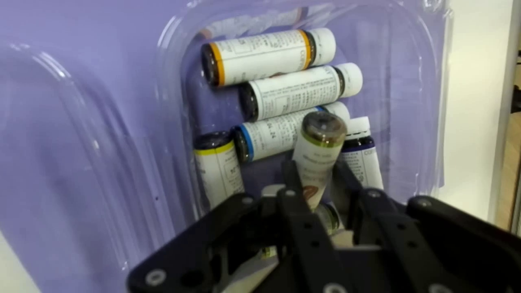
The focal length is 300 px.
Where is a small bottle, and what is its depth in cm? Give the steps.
Pixel: (248, 58)
Opposite edges: (265, 34), (272, 75)
Apparent size = √((272 − 265)² + (75 − 34)²) = 42 px
Real size ≈ 2.3 cm
Depth = focal length × real size / apparent size = 300 × 2.3 / 42 = 16.4 cm
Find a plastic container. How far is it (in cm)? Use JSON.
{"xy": [389, 33], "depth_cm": 22.2}
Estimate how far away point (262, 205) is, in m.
0.125
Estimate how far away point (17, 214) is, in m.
0.162
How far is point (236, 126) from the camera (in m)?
0.184
